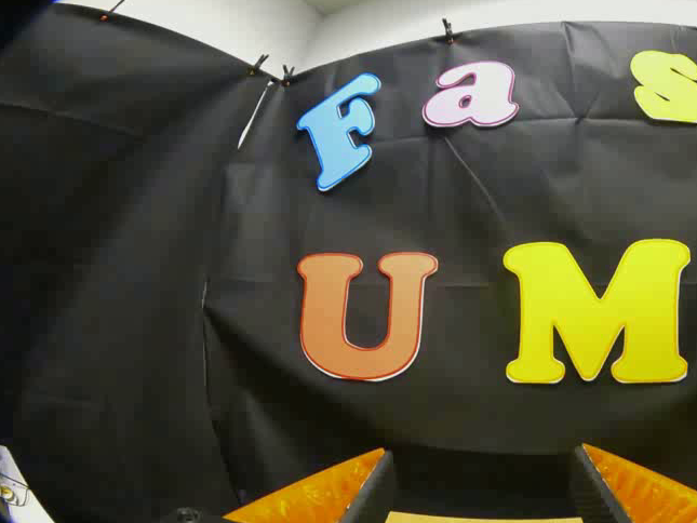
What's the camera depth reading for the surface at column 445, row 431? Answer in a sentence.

It's about 51.2 cm away.

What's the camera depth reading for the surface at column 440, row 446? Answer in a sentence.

It's about 51.1 cm away.

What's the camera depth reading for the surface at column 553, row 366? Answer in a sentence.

It's about 45.4 cm away.

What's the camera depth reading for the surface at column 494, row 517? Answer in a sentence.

It's about 44.4 cm away.

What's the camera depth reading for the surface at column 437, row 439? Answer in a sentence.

It's about 51.6 cm away.

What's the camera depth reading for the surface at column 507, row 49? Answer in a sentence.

It's about 59.4 cm away.

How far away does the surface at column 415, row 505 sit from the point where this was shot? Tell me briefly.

51.3 cm.

